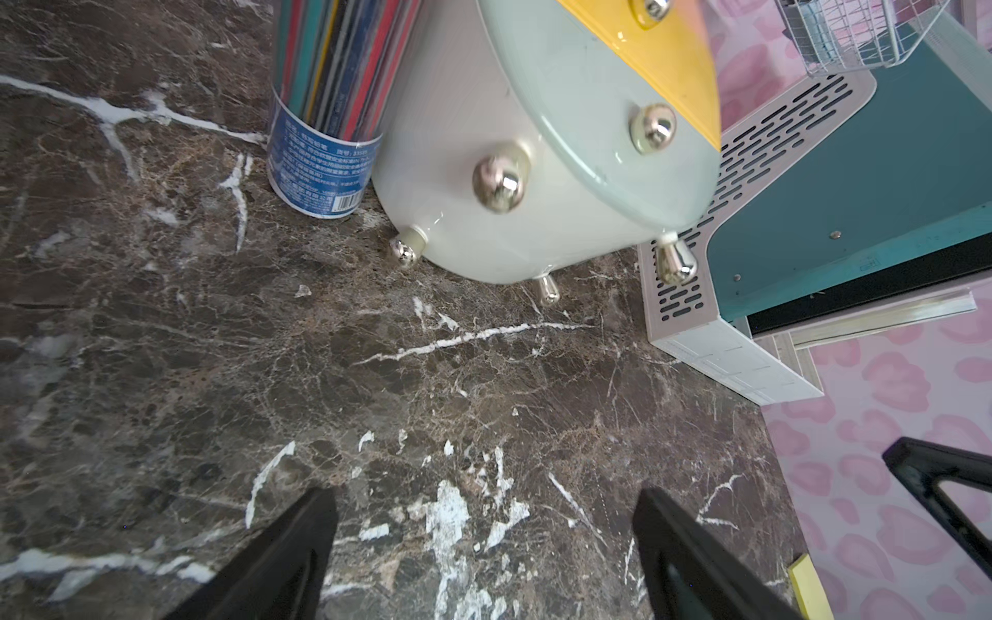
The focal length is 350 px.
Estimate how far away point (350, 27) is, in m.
0.15
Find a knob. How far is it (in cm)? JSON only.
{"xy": [501, 173], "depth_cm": 16.2}
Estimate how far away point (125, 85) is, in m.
0.22
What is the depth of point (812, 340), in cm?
55.6
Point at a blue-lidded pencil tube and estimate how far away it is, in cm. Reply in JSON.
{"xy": [339, 48], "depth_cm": 15.6}
